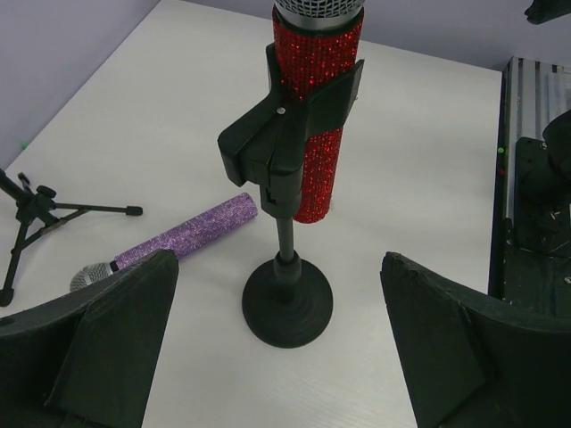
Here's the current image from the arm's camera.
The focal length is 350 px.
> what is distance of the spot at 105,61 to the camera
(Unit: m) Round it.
0.64 m
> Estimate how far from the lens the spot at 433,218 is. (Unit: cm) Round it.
49 cm
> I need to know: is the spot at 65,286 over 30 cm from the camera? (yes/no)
yes
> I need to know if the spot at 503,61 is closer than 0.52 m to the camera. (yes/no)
no
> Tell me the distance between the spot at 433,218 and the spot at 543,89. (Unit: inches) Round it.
14 in
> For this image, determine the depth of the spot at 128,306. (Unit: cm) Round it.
10 cm
